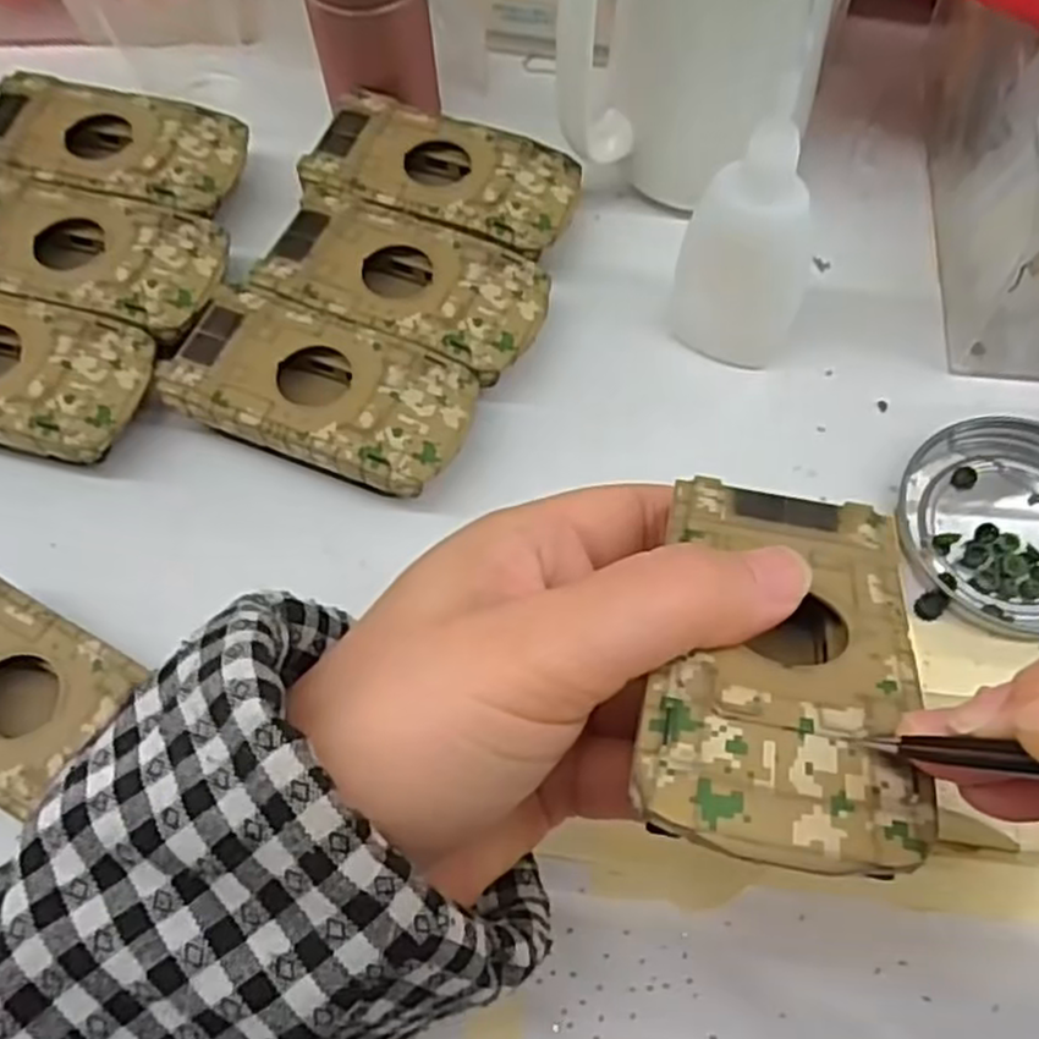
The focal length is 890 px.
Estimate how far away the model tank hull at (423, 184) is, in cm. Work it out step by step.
Edge pixels: (322, 135), (574, 211)
Real span: about 9.9 cm
Span in pixels = sqrt((574 - 322)^2 + (211 - 135)^2) = 263 px
Depth = focal length * real span / span in pixels = 890 * 9.9 / 263 = 33.5 cm
